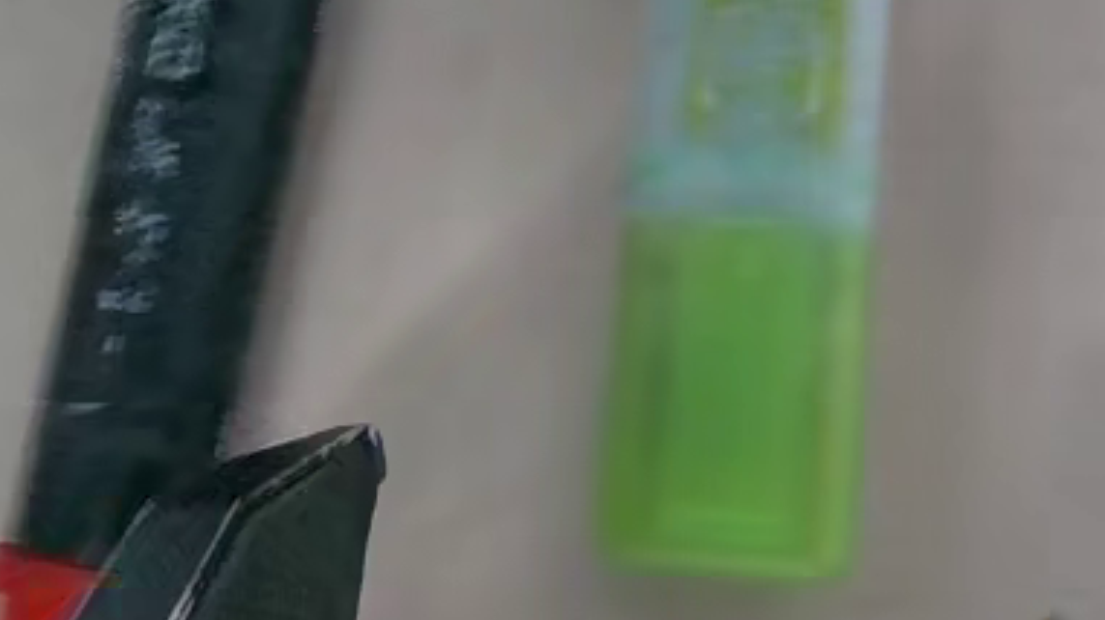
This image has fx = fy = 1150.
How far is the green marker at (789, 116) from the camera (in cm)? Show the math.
Physical span ≈ 2.4 cm
Opposite edges: (643, 107), (877, 122)
Span in the image = √((877 - 643)² + (122 - 107)²) = 234 px
Depth = focal length × physical span / span in the image = 1150 × 2.4 / 234 = 11.8 cm
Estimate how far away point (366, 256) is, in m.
0.122
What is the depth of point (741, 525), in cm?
11.1
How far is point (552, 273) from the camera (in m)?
0.120
